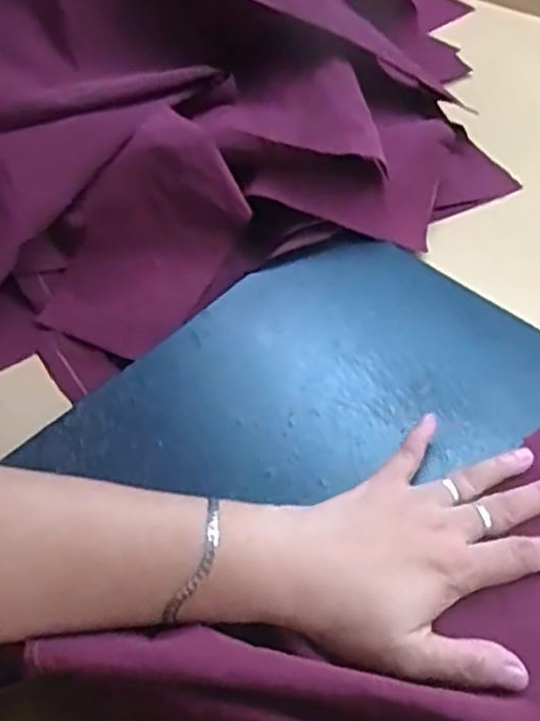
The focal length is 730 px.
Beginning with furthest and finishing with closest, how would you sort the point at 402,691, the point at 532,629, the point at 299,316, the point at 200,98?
1. the point at 200,98
2. the point at 299,316
3. the point at 532,629
4. the point at 402,691

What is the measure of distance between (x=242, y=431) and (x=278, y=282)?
4.73 inches

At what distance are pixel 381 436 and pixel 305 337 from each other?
8.7 cm

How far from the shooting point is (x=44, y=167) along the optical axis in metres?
0.52

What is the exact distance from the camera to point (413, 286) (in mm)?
494

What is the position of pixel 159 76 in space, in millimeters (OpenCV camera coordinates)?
(-85, -221, 559)

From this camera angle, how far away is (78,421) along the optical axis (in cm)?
44.5

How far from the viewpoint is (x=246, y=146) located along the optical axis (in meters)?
0.49

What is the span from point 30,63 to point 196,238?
0.18 metres

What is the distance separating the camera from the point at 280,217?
510 mm

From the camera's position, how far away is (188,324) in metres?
0.49

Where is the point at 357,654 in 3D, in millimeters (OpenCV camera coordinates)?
(40, 132, 334)

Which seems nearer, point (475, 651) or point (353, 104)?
point (475, 651)

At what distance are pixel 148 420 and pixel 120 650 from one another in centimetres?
14.7

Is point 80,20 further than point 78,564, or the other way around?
point 80,20

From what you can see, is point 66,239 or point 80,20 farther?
point 80,20

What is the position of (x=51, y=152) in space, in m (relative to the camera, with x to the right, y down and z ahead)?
(-0.156, -0.150, 0.522)

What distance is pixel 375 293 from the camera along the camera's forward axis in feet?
1.61

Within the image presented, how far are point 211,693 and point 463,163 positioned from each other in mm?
408

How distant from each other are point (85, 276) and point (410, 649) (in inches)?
12.59

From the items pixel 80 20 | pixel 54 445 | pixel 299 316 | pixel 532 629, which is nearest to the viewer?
pixel 532 629

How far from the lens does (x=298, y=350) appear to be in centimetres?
46.6

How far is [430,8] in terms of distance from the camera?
0.73 meters
